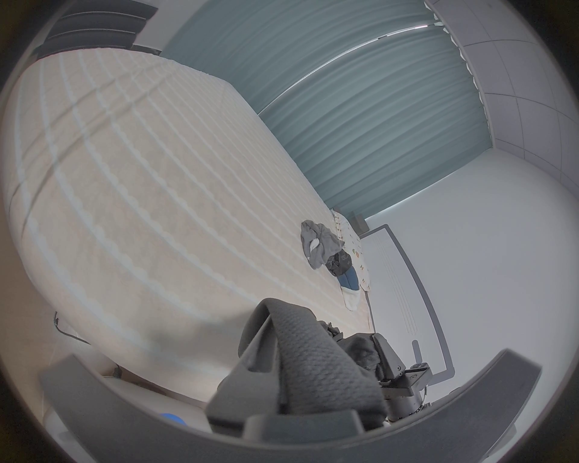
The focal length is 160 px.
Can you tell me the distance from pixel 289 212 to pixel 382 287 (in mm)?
1003

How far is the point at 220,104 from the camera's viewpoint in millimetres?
605

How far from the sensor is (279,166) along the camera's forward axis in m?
0.87

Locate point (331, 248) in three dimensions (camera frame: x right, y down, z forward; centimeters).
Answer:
(18.2, 7.3, 64.7)

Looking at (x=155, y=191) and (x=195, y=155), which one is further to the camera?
(x=195, y=155)

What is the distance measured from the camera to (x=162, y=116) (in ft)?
0.93

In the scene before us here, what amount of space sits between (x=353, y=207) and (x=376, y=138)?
0.83m

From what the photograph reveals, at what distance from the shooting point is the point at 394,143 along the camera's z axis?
1303mm

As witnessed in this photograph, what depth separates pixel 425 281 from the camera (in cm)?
88.7

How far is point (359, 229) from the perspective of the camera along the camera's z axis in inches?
66.27

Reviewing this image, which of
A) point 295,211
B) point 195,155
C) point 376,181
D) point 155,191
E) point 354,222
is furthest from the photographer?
point 354,222

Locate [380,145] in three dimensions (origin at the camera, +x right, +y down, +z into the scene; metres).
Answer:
(0.947, -0.890, 1.350)

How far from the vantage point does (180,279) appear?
0.21 meters

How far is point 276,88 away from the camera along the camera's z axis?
3.835 feet

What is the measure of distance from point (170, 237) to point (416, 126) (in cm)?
209.4

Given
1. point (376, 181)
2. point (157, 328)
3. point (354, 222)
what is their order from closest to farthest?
point (157, 328) < point (376, 181) < point (354, 222)

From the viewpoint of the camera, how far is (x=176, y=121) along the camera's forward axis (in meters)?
0.32

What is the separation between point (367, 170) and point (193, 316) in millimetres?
1852

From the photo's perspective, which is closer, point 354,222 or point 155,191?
point 155,191

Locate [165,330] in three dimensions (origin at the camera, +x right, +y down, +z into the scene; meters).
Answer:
(-0.168, 0.136, 0.155)

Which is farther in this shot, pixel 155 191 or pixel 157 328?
pixel 155 191

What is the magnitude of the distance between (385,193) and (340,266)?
56.32 inches

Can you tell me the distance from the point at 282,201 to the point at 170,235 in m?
0.49
